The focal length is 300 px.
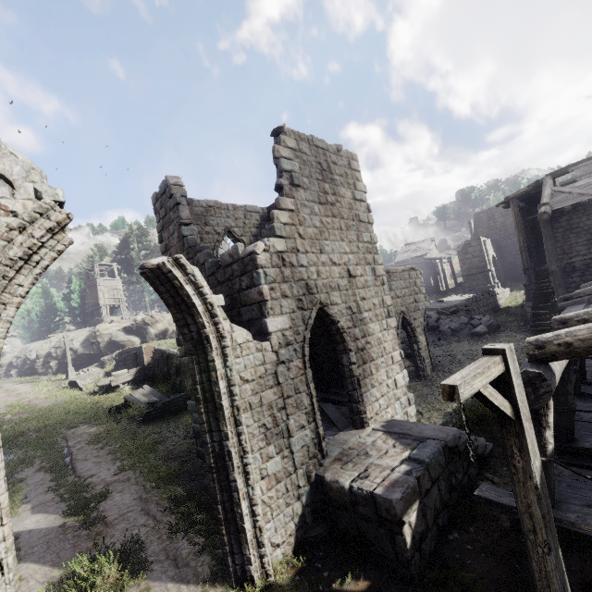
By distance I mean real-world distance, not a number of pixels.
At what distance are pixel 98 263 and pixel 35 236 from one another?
143ft

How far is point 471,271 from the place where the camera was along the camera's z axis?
33219 mm

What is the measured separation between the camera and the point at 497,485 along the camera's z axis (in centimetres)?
796

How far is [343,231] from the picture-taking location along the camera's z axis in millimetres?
10266

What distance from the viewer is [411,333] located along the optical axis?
14.7m

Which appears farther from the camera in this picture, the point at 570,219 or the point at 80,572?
the point at 570,219

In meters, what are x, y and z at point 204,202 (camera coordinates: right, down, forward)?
(-4.06, -4.19, 13.20)

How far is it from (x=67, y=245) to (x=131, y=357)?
2548cm

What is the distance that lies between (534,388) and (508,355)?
4.45ft

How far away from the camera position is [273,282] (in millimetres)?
7711

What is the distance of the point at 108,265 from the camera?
43.2 metres

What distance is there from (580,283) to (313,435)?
16686 millimetres

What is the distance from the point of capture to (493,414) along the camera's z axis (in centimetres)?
1054

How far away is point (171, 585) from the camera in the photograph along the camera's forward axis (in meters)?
6.11

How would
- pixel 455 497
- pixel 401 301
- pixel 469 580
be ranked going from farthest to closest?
pixel 401 301
pixel 455 497
pixel 469 580

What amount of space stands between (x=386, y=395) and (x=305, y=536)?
4.85 meters

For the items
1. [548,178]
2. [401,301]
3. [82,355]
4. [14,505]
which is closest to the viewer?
[14,505]

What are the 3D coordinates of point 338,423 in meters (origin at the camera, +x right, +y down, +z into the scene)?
(1.41, 4.26, 9.92)

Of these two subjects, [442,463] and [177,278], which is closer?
[177,278]

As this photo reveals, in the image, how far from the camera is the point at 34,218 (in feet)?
14.9

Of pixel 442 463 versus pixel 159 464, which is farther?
pixel 159 464

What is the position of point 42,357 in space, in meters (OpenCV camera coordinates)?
(-30.43, 7.37, 35.47)

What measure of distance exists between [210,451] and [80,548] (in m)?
4.93
